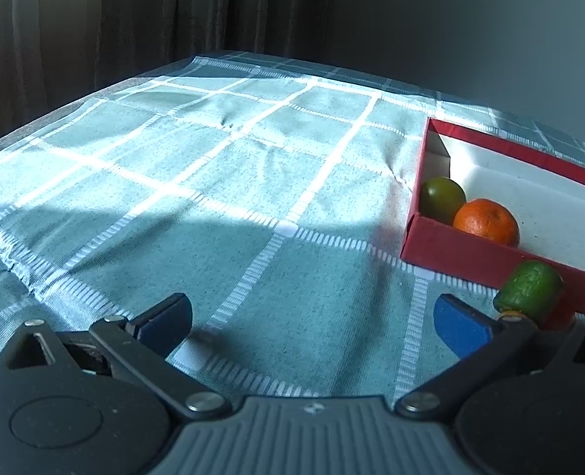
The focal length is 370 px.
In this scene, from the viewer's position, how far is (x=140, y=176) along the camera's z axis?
0.256 metres

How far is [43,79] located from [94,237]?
0.625 meters

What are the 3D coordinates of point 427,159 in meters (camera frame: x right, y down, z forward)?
(0.128, -0.073, 0.326)

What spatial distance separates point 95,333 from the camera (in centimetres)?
8.7

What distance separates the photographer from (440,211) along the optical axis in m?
0.224

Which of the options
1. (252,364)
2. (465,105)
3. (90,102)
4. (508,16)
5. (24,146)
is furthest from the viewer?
(508,16)

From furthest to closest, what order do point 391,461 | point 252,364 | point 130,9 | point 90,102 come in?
1. point 130,9
2. point 90,102
3. point 252,364
4. point 391,461

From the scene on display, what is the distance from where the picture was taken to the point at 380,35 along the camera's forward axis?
42.43 inches

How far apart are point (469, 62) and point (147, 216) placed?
111.4cm

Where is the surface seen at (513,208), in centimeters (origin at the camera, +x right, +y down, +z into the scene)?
(18.6, -2.1, 27.0)

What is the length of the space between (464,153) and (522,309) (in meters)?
0.222

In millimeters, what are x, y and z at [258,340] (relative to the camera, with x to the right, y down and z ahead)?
(-16, 46, 160)

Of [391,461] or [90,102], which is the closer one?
[391,461]

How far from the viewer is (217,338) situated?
15.8 centimetres

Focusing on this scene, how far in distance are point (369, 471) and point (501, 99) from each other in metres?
1.205

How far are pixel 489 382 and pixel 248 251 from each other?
0.156m

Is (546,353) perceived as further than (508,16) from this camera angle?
No

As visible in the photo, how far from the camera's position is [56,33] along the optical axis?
0.551m

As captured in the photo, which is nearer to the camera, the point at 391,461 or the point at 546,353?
the point at 391,461

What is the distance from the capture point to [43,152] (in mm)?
274

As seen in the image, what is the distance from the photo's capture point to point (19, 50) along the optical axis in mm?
482

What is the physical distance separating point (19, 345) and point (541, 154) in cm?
41.1

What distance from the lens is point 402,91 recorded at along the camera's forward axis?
1.719ft
